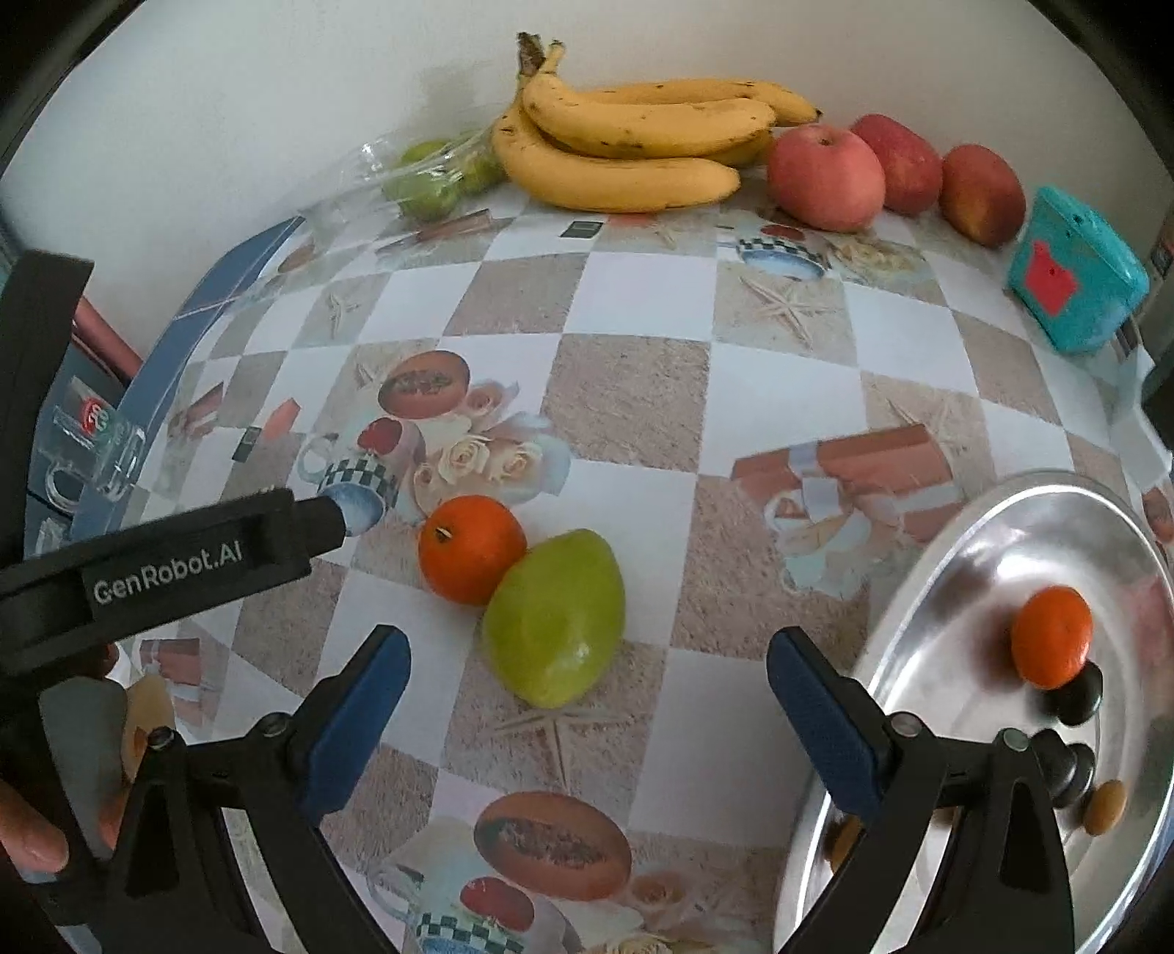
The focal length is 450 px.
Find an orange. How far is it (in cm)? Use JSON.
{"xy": [472, 547], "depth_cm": 13.2}
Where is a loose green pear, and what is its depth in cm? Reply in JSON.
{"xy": [556, 617], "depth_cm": 11.5}
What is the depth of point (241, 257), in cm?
40.2
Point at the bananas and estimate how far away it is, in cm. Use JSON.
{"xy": [632, 147], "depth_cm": 19.8}
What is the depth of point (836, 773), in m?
0.068
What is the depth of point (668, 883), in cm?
10.4
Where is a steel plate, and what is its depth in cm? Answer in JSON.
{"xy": [954, 529], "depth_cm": 9.9}
